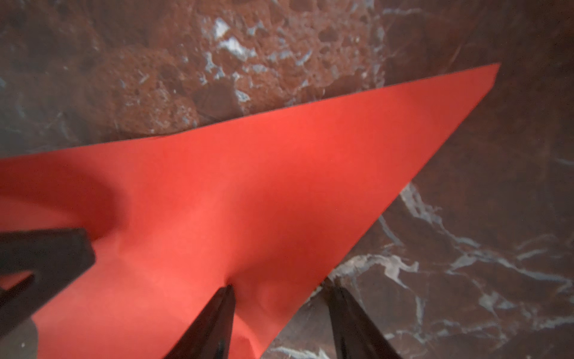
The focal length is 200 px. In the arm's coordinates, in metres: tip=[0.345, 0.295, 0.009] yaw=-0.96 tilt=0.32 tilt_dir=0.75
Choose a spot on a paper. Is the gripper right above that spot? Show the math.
Paper: at (244, 202)
Spot straight below the gripper: (281, 296)
Offset right in the image ~ -0.016 m
Offset up in the image ~ 0.043 m
Image right, in the arm's axes = (cos(yaw), sin(yaw)) = (cos(-0.96), sin(-0.96)) = (0.574, -0.819)
Image up, in the arm's axes = (-sin(yaw), cos(yaw)) = (0.819, 0.574)
Move = offset right * image right + offset up * image up = -0.016 * (0.574, -0.819) + 0.043 * (0.819, 0.574) = (0.026, 0.038) m
Target = tip + move = (0.345, 0.295) + (0.026, 0.038) = (0.371, 0.333) m
Length of the move = sqrt(0.026**2 + 0.038**2) = 0.046 m
Lined up (within 0.02 m)? 0.046 >= 0.02, so no
